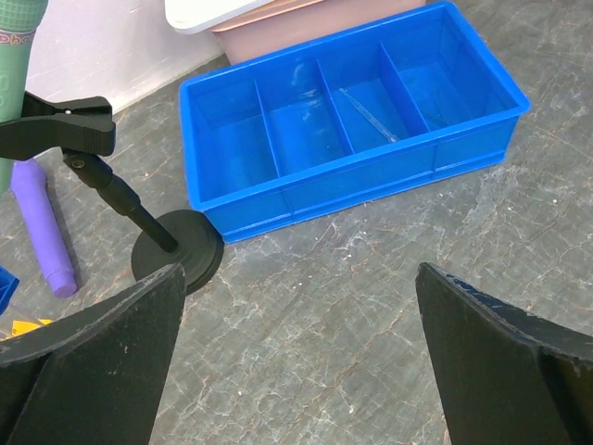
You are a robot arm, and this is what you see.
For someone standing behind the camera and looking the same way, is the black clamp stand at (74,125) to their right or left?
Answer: left
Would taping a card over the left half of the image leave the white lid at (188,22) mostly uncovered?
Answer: no
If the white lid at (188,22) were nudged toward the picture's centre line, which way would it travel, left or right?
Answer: right
